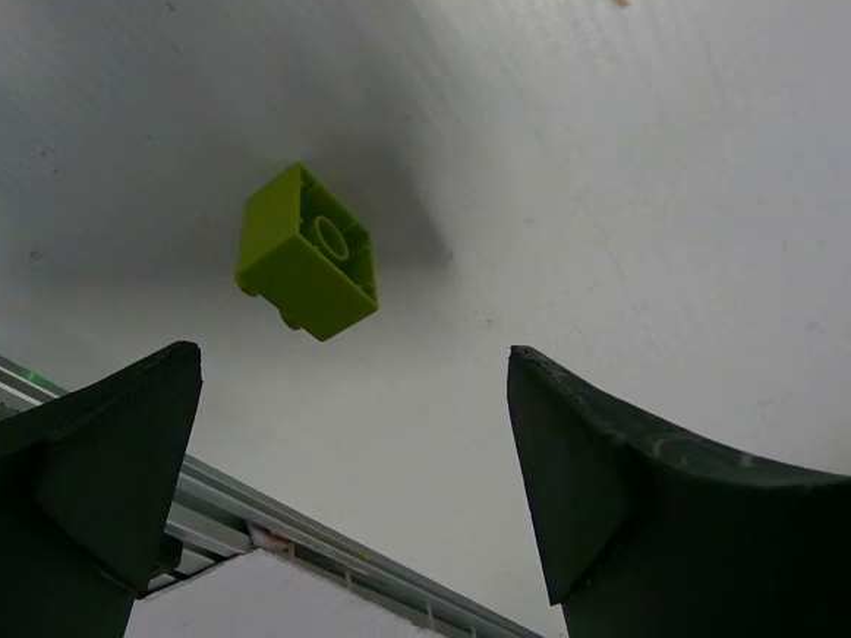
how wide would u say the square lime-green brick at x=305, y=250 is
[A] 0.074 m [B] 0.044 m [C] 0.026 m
B
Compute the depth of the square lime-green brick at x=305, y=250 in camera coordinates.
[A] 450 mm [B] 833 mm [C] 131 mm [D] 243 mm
C
